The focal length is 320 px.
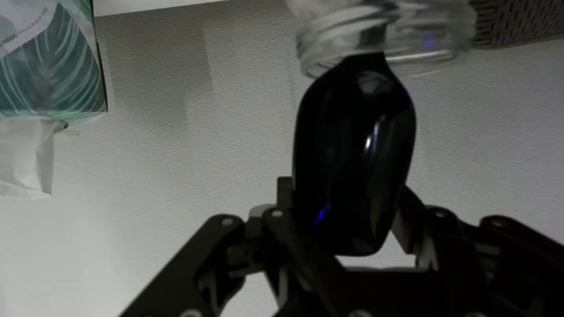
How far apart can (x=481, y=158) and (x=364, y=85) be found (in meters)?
0.63

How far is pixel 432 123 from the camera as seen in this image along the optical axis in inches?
25.12

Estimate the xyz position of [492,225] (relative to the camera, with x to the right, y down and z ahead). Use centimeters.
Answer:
(7.6, 2.4, 11.8)

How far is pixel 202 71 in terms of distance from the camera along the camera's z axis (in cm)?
60.6

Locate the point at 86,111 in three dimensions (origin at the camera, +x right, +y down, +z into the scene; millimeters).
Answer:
(-182, -45, 299)

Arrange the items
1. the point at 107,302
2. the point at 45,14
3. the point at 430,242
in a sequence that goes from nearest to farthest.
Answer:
the point at 430,242 → the point at 45,14 → the point at 107,302

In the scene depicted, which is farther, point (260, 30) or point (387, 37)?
point (260, 30)

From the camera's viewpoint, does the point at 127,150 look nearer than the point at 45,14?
No

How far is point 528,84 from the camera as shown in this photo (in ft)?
2.14

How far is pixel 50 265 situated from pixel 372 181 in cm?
66.5

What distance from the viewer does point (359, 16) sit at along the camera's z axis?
0.12m

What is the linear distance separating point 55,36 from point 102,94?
0.06 m

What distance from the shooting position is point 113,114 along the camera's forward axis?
594 mm

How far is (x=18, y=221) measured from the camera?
579 mm

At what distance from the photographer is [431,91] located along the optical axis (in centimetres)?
63.9

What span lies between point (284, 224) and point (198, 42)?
0.57m

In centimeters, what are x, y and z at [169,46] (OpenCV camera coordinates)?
(-21.1, -21.2, 60.3)

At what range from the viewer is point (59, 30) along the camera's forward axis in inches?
11.46

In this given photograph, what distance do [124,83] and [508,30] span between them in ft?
2.14

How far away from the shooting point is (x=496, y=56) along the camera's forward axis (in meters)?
0.65

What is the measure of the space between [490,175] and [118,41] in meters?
0.76

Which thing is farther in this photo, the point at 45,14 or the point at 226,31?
the point at 226,31

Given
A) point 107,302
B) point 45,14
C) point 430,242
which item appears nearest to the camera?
point 430,242
